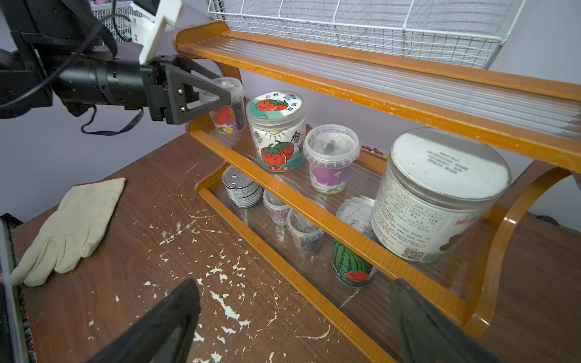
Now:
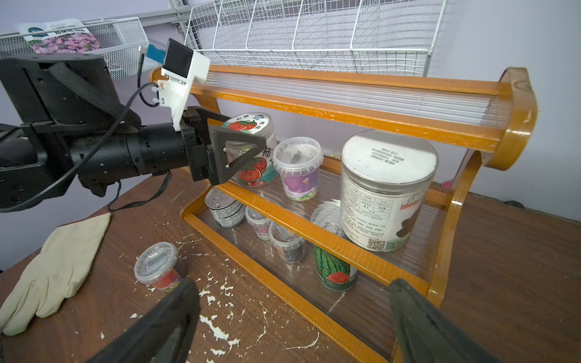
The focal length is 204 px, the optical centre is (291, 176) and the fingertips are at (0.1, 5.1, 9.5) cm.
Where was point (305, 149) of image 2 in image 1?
[339, 139]
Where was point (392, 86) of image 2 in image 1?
[449, 77]
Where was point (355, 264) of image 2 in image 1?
[379, 266]
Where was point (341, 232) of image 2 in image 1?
[369, 233]
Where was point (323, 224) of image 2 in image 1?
[349, 221]
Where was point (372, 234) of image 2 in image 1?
[412, 244]
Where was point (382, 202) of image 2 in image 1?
[435, 215]
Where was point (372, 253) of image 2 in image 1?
[405, 261]
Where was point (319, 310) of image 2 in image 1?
[331, 304]
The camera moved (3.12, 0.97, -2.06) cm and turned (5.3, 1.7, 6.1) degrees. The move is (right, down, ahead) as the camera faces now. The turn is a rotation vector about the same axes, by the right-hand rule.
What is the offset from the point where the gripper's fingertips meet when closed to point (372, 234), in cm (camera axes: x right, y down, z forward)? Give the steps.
Match in image 1: (412, 244)
Lens distortion: small
Without the rotation = (412, 244) rotated by (-5.3, -1.7, -6.1) degrees = (415, 251)
Parallax in x = 415 - 372 = 43 px
Pixels from centre = 415 - 291 = 124 px
Depth = (focal length × move right - pixels from centre × move ahead) / parallax = (204 × 3.12 - 124 × (-2.06)) / 43 = (636.48 - (-255.44)) / 43 = 891.92 / 43 = 20.7 cm
Right of the camera ≈ 8.2 cm
Down from the camera ≈ 5.5 cm
From the fingertips = (right, down, depth) - fingertips = (8.2, 5.5, 20.7) - (0.1, 5.1, 9.5) = (8.1, 0.4, 11.2) cm
Between the fingers? no
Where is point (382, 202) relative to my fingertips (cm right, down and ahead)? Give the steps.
Match in image 1: (435, 215)
Lens distortion: small
Without the rotation = (435, 215) rotated by (-5.3, -1.7, -6.1) degrees = (433, 219)
Parallax in x = 433 - 382 = 51 px
Pixels from centre = 433 - 291 = 142 px
Depth = (focal length × move right - pixels from centre × move ahead) / parallax = (204 × 3.12 - 142 × (-2.06)) / 51 = (636.48 - (-292.52)) / 51 = 929 / 51 = 18.2 cm
Right of the camera = (x - centre x) × depth / focal length = (382 - 291) × 18.2 / 204 = 8.1 cm
Down from the camera = (y - centre y) × depth / focal length = (202 - 176) × 18.2 / 204 = 2.3 cm
From the fingertips = (right, down, depth) - fingertips = (8.1, 2.3, 18.2) - (0.1, 5.1, 9.5) = (8.0, -2.8, 8.7) cm
Between the fingers? no
